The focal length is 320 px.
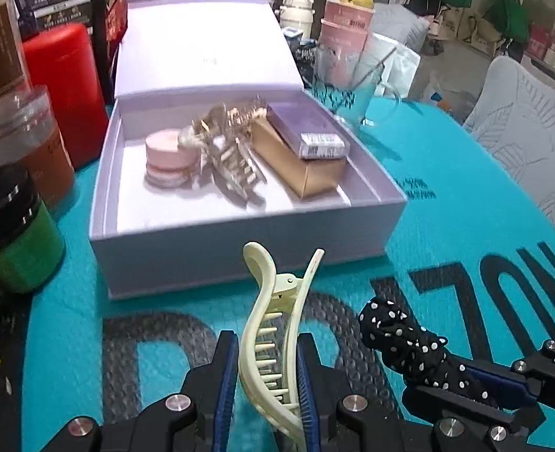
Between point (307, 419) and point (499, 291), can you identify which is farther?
point (499, 291)

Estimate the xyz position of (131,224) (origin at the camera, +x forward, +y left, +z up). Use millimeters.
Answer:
(243, 118, 3)

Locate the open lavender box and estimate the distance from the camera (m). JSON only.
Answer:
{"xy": [194, 249], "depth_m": 0.192}

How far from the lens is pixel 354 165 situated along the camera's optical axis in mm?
291

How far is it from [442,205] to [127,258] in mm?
323

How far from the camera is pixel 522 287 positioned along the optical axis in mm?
262

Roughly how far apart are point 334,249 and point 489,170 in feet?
1.203

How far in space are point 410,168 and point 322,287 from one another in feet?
0.766

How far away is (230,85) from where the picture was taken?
0.340 m

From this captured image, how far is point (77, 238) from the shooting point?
0.230m

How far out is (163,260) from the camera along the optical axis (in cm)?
18.9

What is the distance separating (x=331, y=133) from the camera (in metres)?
0.285

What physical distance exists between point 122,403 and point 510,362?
0.949ft

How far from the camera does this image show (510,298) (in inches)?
9.79

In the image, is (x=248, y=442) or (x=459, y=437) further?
(x=248, y=442)

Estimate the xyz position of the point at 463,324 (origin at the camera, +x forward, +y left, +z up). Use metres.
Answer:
(0.220, -0.151, -0.075)

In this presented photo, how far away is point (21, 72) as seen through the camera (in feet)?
0.575
